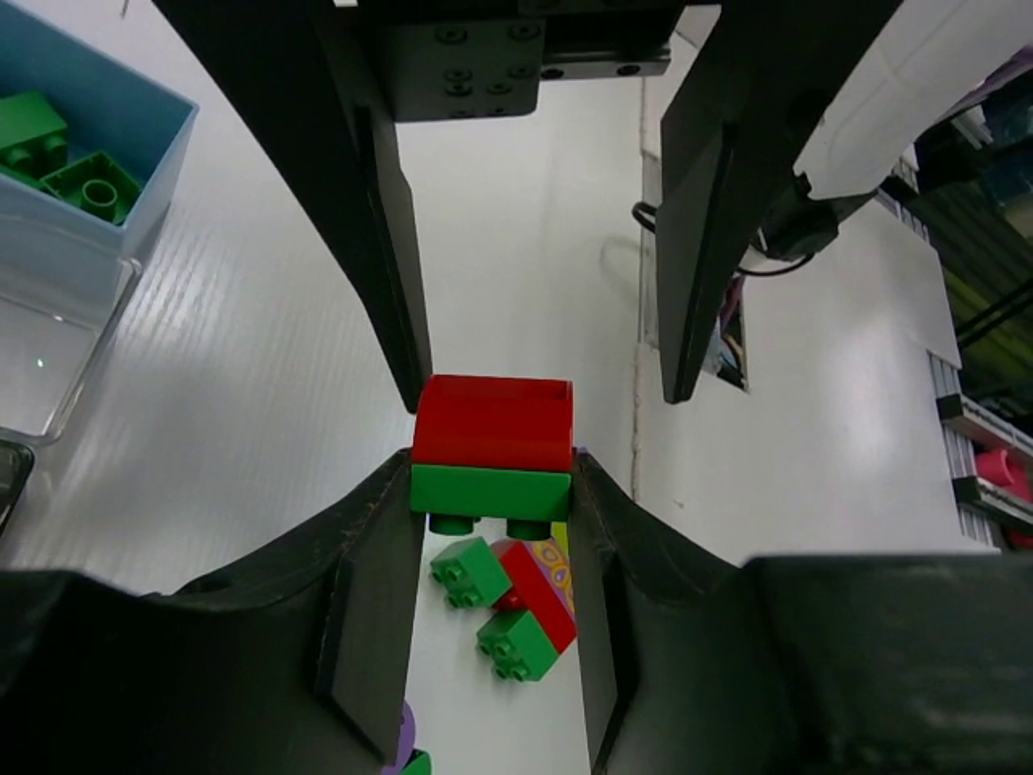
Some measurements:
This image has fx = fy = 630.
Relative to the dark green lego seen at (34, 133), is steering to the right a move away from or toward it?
away from

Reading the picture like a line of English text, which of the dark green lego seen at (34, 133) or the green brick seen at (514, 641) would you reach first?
the dark green lego

